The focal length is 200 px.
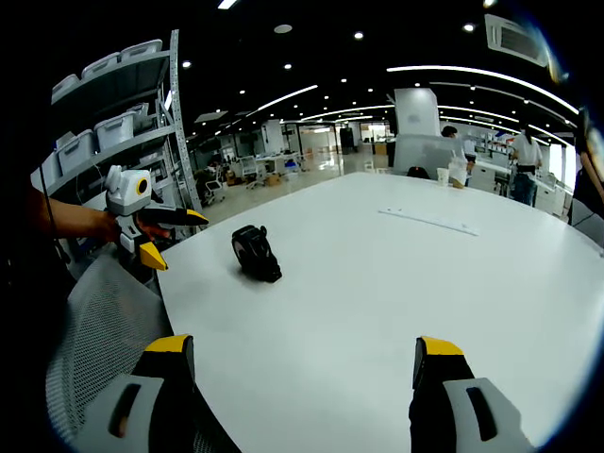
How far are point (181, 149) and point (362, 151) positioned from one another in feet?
16.157

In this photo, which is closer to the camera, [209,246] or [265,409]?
[265,409]

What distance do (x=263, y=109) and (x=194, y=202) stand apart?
186.19 inches

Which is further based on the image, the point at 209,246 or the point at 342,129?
the point at 342,129

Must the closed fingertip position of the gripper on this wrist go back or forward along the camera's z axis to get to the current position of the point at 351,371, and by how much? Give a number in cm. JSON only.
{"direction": "forward", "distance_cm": 4.9}

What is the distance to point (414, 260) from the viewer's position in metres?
0.324

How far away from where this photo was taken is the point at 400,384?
146 millimetres

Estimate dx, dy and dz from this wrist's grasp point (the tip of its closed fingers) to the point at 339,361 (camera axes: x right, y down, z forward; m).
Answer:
(0.034, 0.071, 0.062)

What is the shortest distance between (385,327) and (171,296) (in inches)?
14.83

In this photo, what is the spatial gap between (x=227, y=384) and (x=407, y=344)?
8.23 inches

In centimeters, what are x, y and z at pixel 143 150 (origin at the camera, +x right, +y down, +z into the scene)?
(-97.5, -54.5, 82.9)

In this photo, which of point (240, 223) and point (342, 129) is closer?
point (240, 223)

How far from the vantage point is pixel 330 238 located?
1.448ft

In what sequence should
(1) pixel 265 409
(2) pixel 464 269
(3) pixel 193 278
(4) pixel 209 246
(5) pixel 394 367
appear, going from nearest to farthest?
(1) pixel 265 409
(5) pixel 394 367
(2) pixel 464 269
(3) pixel 193 278
(4) pixel 209 246

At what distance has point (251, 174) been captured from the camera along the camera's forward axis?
4186 millimetres

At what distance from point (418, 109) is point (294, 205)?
4.933m

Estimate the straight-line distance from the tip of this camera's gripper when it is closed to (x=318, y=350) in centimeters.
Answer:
10.3

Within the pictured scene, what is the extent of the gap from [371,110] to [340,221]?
213.78 inches

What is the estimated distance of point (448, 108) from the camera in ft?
12.465

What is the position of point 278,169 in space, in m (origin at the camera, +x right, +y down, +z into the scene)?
(-0.572, -1.586, 4.259)

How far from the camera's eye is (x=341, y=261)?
0.358 meters

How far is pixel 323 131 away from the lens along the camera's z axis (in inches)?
176.74

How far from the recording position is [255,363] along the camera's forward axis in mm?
194

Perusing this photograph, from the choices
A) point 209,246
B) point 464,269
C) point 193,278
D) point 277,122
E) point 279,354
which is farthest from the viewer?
point 277,122

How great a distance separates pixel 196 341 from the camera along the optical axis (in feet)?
0.735

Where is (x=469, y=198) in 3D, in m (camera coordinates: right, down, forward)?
(0.662, -0.167, 0.587)

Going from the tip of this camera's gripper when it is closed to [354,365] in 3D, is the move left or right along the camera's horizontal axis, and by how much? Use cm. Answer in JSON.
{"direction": "right", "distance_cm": 5.0}
